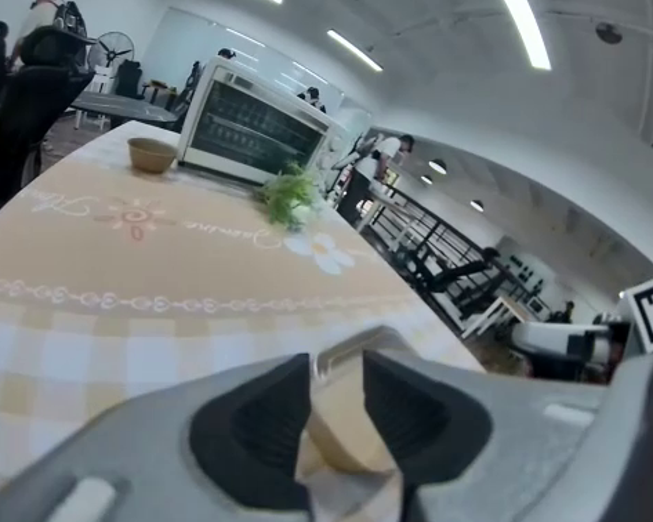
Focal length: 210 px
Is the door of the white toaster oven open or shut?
The oven door is shut.
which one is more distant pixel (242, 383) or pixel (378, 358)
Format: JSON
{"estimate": "pixel (378, 358)"}
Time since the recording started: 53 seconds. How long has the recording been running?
It has been running for 53 seconds.
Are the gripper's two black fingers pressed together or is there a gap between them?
The gripper is at least partly open, with a gap between its fingers.
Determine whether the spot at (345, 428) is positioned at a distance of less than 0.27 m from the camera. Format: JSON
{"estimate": true}
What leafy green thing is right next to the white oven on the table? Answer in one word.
Plant
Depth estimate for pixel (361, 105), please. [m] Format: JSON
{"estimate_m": 4.161}
